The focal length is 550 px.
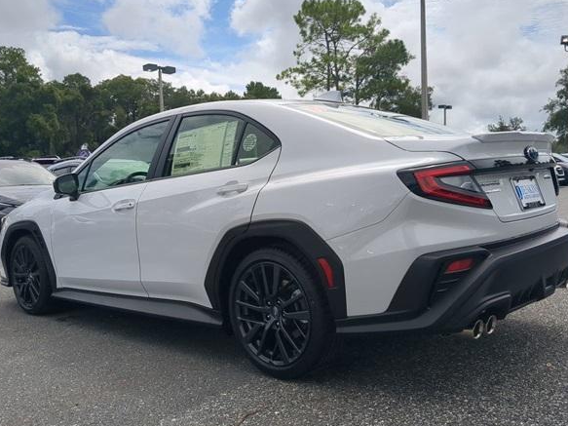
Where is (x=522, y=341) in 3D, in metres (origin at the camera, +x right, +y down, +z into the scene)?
(1.50, 0.81, 3.43)

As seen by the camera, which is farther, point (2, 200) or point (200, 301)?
point (2, 200)

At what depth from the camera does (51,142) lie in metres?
50.4

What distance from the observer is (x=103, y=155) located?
426cm

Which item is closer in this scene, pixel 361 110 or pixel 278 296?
pixel 278 296

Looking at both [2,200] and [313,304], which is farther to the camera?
[2,200]

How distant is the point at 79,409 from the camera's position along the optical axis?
2.82 m

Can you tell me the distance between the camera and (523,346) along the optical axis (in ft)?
11.0

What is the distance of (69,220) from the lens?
13.9 feet

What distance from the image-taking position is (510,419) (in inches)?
96.1

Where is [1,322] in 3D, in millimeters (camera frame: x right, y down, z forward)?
(-2405, 929, 4627)

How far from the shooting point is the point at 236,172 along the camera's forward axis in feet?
10.5

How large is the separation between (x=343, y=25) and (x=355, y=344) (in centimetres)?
3140

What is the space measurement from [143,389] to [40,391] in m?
0.61

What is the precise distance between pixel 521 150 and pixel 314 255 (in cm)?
131

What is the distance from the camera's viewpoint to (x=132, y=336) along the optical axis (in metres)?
4.06

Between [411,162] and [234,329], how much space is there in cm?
143

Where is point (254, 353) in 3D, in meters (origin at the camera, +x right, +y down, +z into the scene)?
(-0.17, 0.80, 3.11)

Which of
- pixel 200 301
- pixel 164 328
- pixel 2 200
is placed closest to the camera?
pixel 200 301

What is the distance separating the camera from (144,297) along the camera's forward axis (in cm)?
372

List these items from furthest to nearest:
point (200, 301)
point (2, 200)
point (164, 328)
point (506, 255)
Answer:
point (2, 200), point (164, 328), point (200, 301), point (506, 255)

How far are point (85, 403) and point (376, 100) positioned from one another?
34392mm

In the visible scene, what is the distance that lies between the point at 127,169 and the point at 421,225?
7.69ft
